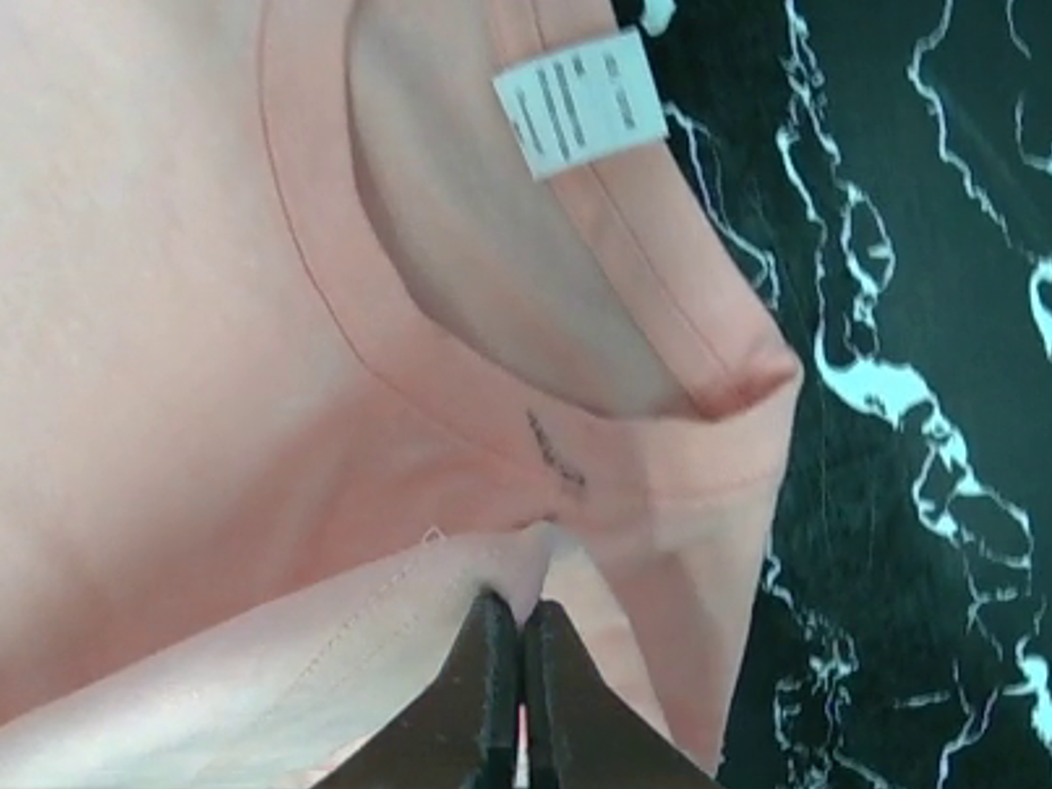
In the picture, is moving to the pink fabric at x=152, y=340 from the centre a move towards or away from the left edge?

Towards.

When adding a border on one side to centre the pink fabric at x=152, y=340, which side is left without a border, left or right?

Right.

